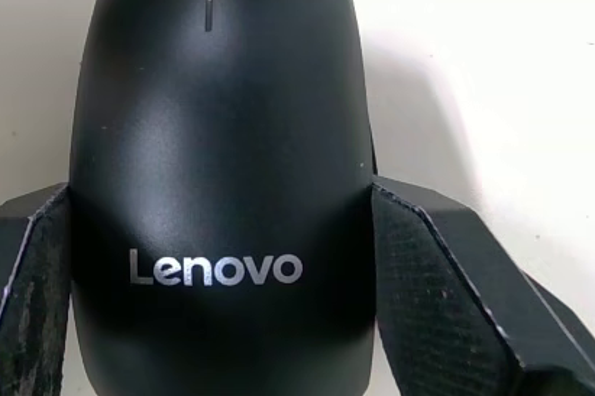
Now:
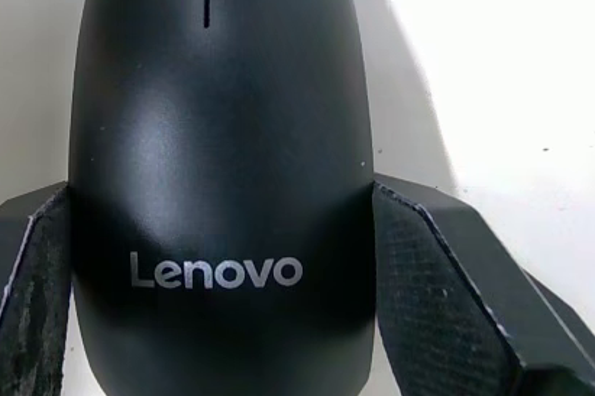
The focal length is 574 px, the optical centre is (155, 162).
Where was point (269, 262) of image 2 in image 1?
moved
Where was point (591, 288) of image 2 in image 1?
hidden
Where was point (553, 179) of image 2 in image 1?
hidden
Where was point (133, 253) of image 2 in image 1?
moved
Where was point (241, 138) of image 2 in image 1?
moved
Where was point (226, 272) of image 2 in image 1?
moved
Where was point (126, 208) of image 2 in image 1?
moved
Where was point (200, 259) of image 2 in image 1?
moved
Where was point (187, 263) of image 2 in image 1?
moved
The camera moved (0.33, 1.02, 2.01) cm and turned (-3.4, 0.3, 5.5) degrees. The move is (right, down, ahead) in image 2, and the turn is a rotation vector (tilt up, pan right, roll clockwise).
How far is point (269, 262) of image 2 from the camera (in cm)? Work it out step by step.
Match in image 1: it moved, so can't triangulate
Depth ≈ 8.1 cm
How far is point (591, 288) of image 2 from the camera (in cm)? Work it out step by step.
Match in image 1: hidden, so can't triangulate
Depth ≈ 10.8 cm
